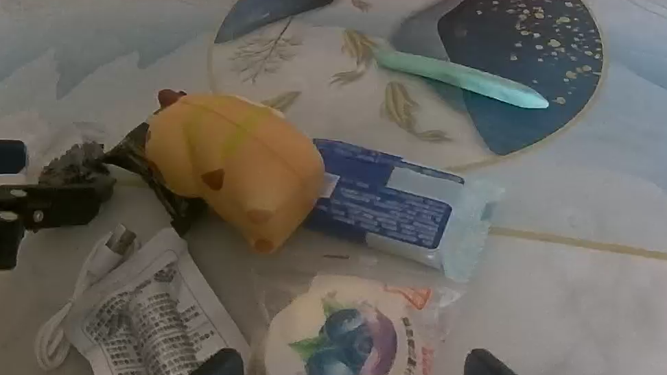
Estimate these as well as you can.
Operator: How do the yellow plush toy and the teal pen compare, which is closer to the camera?
Robot: the yellow plush toy
Operator: How broad is the yellow plush toy?
Robot: about 42mm
Operator: If you measured straight from the teal pen seen at (469, 79) to the yellow plush toy seen at (232, 153) with a ruler, what would you get?
Robot: about 135mm
